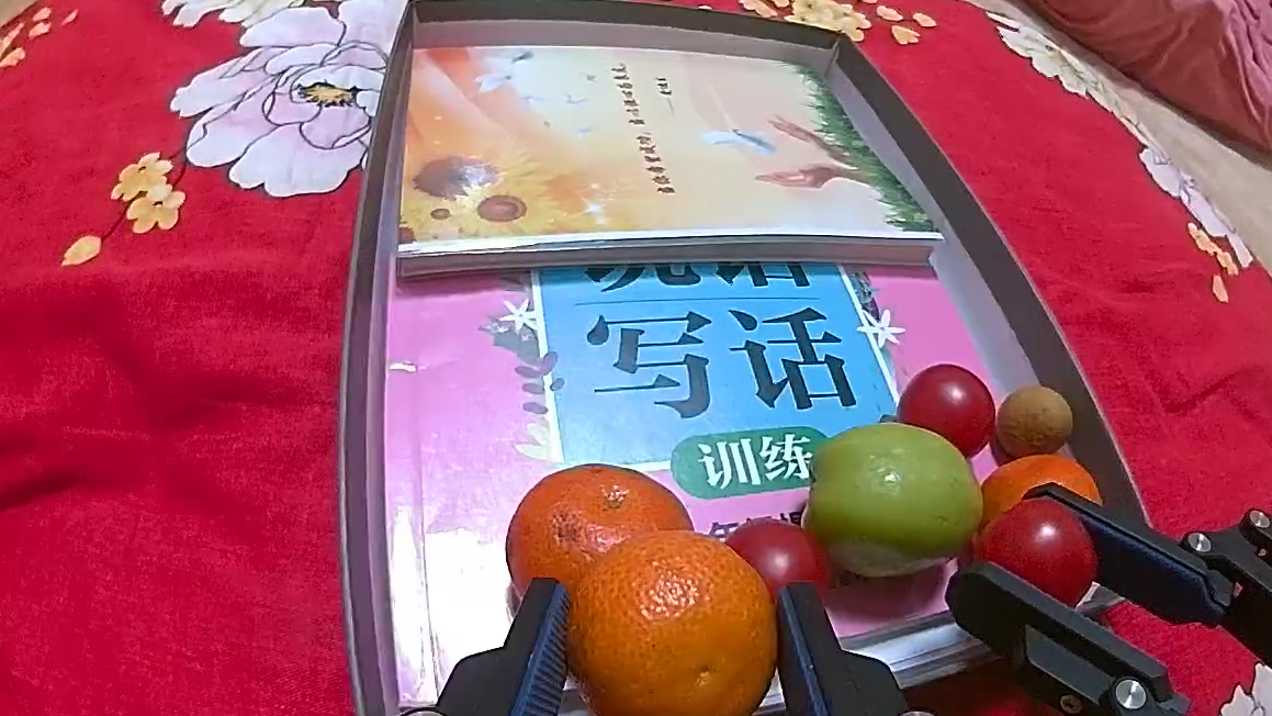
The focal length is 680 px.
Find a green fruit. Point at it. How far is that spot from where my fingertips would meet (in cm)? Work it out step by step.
Where the fingertips would meet: pixel (678, 601), depth ≈ 13.1 cm
Green fruit: pixel (890, 498), depth ≈ 15.7 cm
Forward = object depth − fingertip depth = 15.7 − 13.1 = 2.6 cm
Right of the fingertips ≈ 5.1 cm
Down from the fingertips ≈ -1.7 cm
Distance = √(forward² + right² + down²) = √(2.6² + 5.1² + (-1.7)²) = 6.0 cm
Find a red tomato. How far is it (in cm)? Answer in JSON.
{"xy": [952, 403], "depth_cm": 19.0}
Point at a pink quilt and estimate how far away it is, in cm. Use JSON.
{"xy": [1140, 2], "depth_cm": 44.8}
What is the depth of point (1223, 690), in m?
0.178
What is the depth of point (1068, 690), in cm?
11.0
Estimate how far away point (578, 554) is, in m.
0.133
